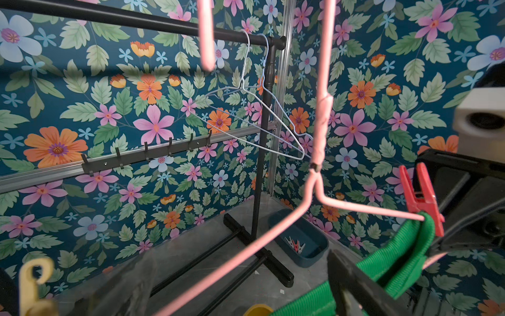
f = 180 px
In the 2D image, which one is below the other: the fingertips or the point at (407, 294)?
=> The point at (407, 294).
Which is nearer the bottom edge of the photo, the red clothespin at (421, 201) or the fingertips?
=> The fingertips.
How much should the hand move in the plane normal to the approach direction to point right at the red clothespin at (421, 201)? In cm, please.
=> 17.1 cm to the right; 2.2 cm down.
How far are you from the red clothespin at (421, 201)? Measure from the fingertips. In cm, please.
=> 18.7 cm.
